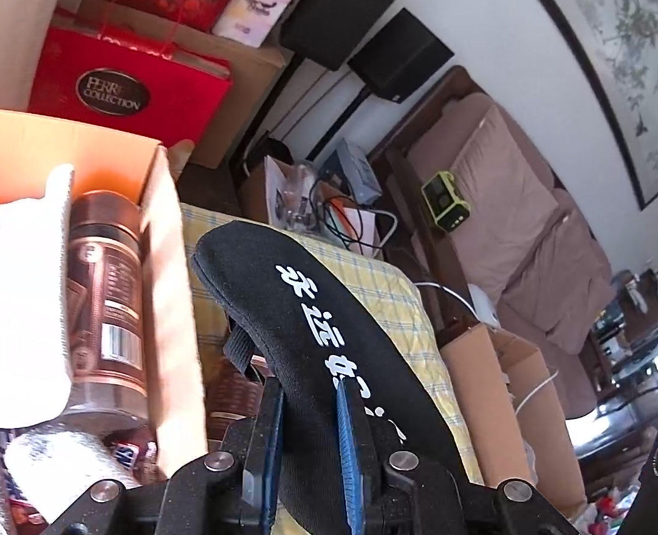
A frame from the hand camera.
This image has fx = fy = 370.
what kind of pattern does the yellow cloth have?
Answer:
it has a plaid pattern of crossing lines.
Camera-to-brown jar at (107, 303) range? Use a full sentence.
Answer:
In camera coordinates, the brown jar at (107, 303) has a depth of 18.7 centimetres.
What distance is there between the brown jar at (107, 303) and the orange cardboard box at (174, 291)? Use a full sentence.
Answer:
Going straight from the brown jar at (107, 303) to the orange cardboard box at (174, 291) covers 4.2 centimetres.
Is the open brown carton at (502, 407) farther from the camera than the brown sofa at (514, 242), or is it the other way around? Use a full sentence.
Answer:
From the camera's viewpoint, the farther of the open brown carton at (502, 407) and the brown sofa at (514, 242) is the brown sofa.
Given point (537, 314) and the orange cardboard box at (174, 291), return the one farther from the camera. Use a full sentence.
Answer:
Of point (537, 314) and the orange cardboard box at (174, 291), the more distant from the viewpoint is point (537, 314).
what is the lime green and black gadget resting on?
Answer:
the brown sofa
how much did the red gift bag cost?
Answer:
i can't tell what the red bag cost from a photo.
